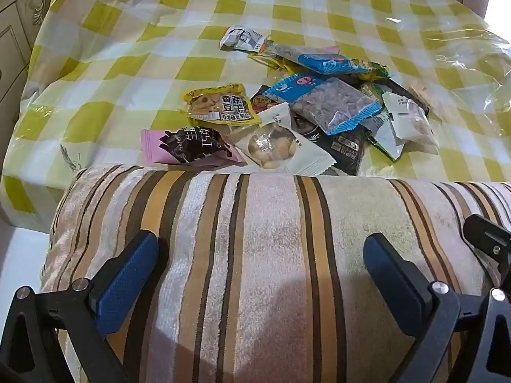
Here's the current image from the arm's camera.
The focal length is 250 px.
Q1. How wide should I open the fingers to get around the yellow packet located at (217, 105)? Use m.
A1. 0.06 m

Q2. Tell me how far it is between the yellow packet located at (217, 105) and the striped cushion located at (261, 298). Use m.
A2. 0.18 m

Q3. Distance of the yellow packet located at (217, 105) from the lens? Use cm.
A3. 23 cm

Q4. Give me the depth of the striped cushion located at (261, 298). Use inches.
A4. 4 in

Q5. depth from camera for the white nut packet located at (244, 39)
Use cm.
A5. 31 cm

